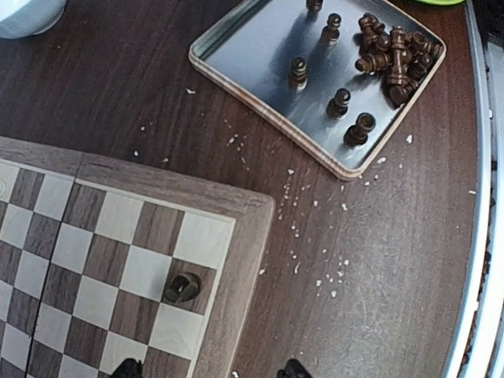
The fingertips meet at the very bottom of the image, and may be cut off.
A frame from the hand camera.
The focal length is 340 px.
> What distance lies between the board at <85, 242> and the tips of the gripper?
159 mm.
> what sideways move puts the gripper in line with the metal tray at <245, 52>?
Right by 29 mm.
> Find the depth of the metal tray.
262 mm.
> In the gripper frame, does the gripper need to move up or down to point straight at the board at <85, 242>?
Down.
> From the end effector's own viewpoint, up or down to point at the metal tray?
Up.
